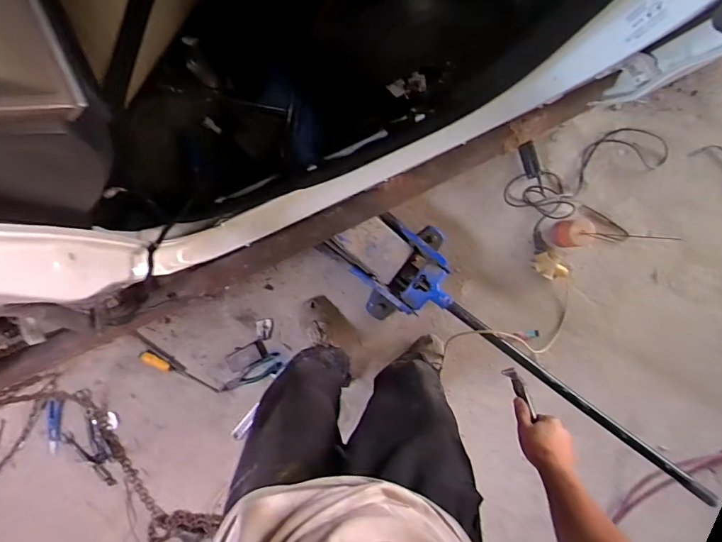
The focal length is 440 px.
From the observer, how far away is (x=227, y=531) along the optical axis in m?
0.529

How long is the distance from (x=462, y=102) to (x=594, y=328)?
868 mm

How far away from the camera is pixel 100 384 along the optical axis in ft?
4.366

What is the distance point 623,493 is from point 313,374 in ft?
3.639

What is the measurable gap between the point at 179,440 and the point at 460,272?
1039 millimetres

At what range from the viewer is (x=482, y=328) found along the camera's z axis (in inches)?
47.37

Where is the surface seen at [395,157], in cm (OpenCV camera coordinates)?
(7.4, -24.9, 96.1)

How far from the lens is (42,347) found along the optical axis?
89.6 centimetres

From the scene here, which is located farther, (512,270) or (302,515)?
(512,270)

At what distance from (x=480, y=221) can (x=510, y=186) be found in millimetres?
151

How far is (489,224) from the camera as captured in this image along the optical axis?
4.460 ft

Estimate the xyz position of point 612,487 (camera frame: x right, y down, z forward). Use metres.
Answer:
(0.804, 0.689, 1.418)

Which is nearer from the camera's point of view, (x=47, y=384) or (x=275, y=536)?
(x=275, y=536)

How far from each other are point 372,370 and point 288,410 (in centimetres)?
56.3

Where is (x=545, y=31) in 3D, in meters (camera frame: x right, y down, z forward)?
(0.332, -0.430, 0.795)

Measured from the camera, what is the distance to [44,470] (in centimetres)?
135.2

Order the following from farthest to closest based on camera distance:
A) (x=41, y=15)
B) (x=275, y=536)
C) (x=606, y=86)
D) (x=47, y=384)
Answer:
(x=47, y=384) → (x=606, y=86) → (x=275, y=536) → (x=41, y=15)

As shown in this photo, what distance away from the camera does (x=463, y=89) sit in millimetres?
946

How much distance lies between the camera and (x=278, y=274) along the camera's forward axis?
4.473ft

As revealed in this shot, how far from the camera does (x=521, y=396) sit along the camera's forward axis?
750mm

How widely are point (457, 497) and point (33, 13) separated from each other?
71.4cm

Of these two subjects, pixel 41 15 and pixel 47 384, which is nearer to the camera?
pixel 41 15

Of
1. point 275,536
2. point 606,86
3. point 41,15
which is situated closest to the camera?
point 41,15
